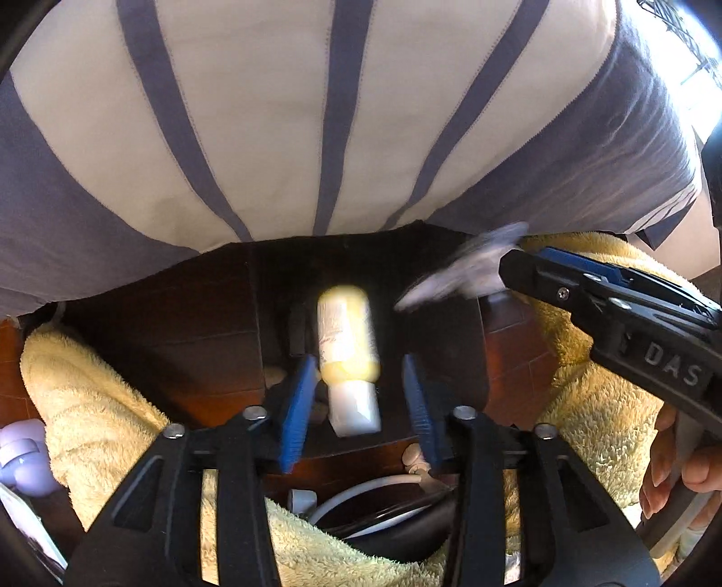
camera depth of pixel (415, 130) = 10 cm.
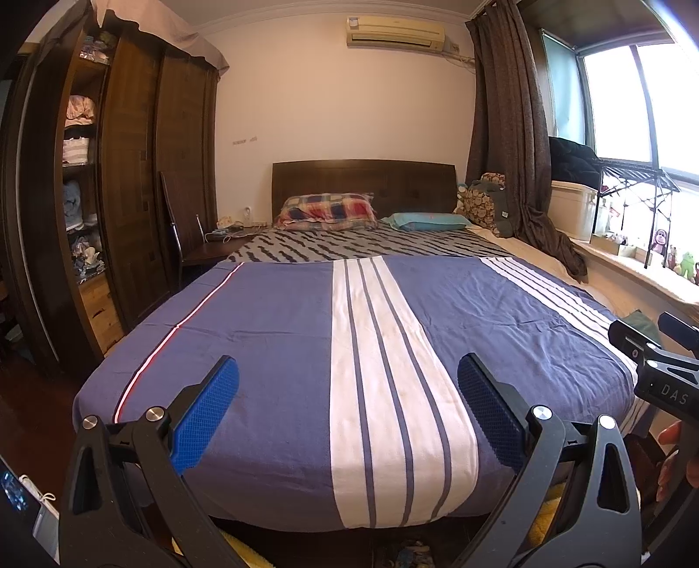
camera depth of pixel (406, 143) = 193 cm.
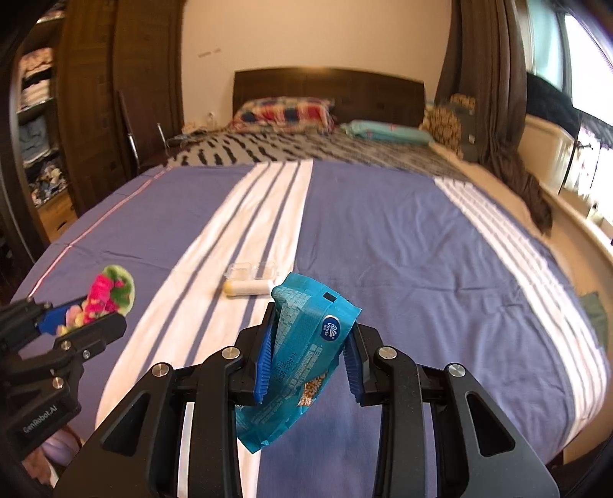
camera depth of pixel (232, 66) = 139 cm.
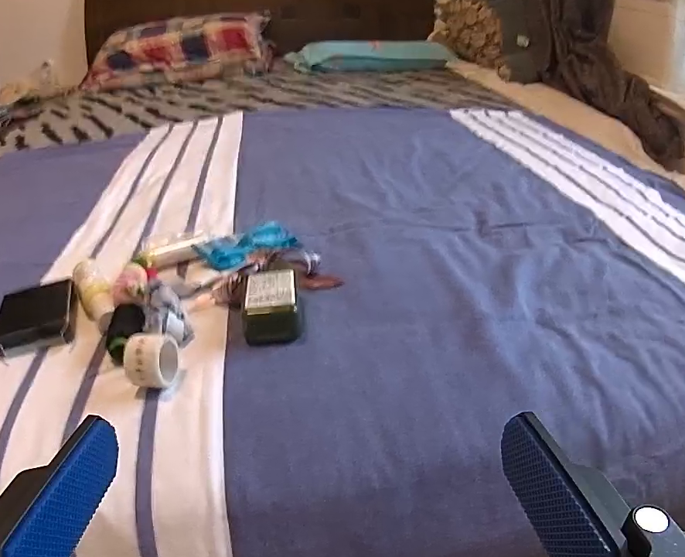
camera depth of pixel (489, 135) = 86 cm.
